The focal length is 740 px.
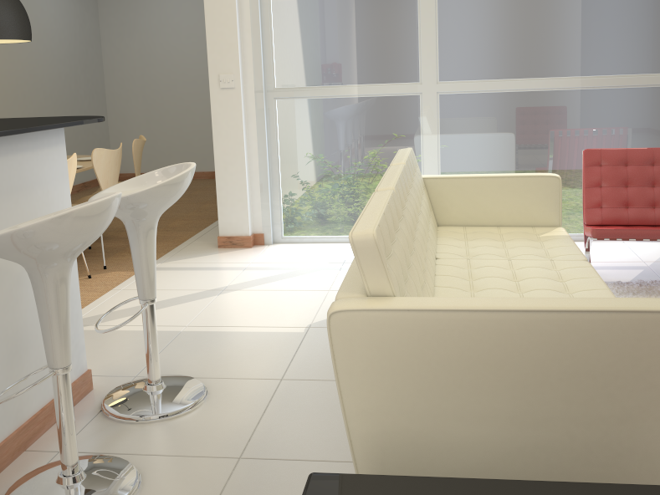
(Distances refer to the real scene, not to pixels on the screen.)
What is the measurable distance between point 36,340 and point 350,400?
1.51 m

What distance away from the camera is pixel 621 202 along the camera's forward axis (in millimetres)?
4741

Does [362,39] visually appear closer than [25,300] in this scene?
No

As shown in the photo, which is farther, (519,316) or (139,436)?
(139,436)

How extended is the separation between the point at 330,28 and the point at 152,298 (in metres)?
3.27

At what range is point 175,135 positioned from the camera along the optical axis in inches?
405

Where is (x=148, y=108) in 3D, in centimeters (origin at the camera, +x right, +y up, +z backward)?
(-253, 194, -1025)

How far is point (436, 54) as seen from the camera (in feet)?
18.4

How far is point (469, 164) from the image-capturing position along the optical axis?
5774 millimetres

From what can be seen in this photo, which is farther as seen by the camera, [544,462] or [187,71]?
[187,71]

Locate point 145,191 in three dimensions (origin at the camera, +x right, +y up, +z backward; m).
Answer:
(-0.71, 0.22, -2.85)

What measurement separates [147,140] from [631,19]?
6943mm

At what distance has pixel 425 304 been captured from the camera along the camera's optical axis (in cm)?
198

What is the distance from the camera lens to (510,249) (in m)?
3.78

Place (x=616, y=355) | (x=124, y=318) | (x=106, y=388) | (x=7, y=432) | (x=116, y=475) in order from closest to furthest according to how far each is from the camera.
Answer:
(x=616, y=355) → (x=116, y=475) → (x=7, y=432) → (x=106, y=388) → (x=124, y=318)

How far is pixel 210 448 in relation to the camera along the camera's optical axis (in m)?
2.83

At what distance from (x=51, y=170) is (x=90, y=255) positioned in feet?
10.2

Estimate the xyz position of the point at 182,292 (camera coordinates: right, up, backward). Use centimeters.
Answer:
(-96, -29, -487)

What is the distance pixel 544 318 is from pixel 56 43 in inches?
335

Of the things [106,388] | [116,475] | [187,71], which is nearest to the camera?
[116,475]

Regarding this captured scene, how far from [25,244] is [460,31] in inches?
165

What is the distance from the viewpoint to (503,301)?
1975mm

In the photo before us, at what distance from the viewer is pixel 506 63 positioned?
5556 mm
